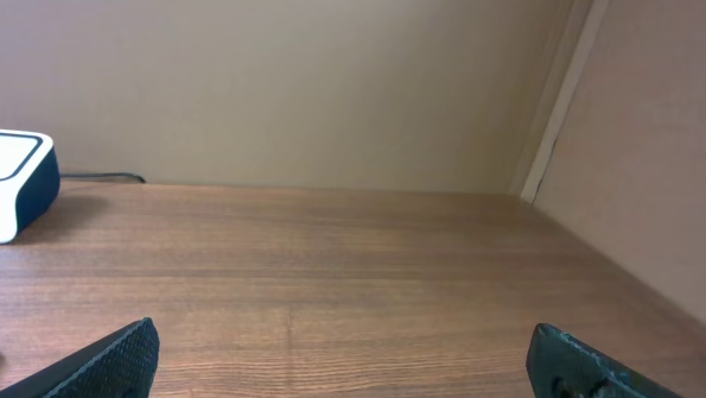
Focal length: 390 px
(1) Find the depth of the point at [660, 163]. A rough figure will do. Reply in plain English.
Solution: The camera is separated from the point at [660, 163] by 528 mm.
(2) What's the z-distance of the point at [570, 213] from the camera? A rough figure will do. Reply in plain English.
Solution: The photo places the point at [570, 213] at a depth of 664 mm.
(3) how far between the point at [243, 52] and the point at [660, 163]
A rough figure will do. Reply in plain English.
Solution: Between the point at [243, 52] and the point at [660, 163], the distance is 590 mm.
(4) I want to know how far the point at [449, 33] is from the camera. A rough figure will do. Reply in plain English.
Solution: From the viewpoint of this photo, the point at [449, 33] is 590 mm away.
